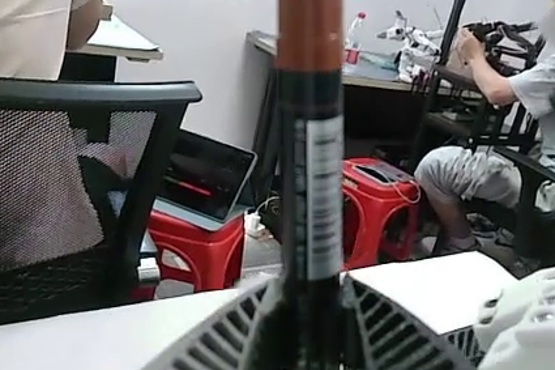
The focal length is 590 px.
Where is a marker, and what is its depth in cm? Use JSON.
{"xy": [310, 49], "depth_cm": 10.1}
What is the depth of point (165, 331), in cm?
50.0
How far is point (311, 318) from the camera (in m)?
0.117
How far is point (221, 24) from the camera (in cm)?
228.6
